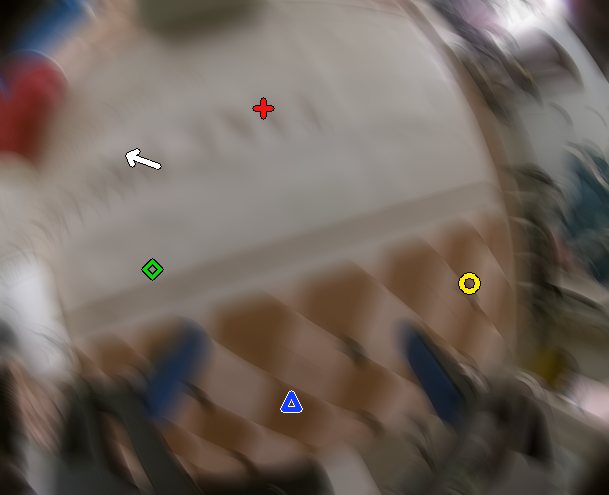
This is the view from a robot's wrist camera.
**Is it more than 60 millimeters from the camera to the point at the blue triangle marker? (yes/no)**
yes

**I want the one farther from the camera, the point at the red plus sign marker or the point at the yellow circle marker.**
point at the yellow circle marker

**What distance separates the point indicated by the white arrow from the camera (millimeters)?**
118

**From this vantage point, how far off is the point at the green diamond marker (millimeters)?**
129

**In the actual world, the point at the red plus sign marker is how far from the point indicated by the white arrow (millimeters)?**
101

